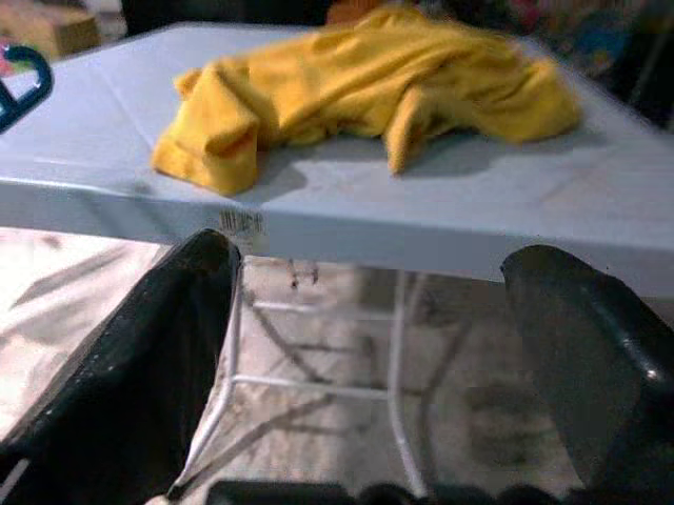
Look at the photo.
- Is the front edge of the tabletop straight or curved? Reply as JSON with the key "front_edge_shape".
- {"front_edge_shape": "straight"}
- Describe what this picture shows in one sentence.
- Two black gripper fingers are in front of a white table with a crumpled yellow cloth on top, and the table's pale metal legs and the floor can be seen below.
- Check whether the distance from the camera to the garment near (358, 79) exceeds 6 in. Answer yes or no.
- Yes
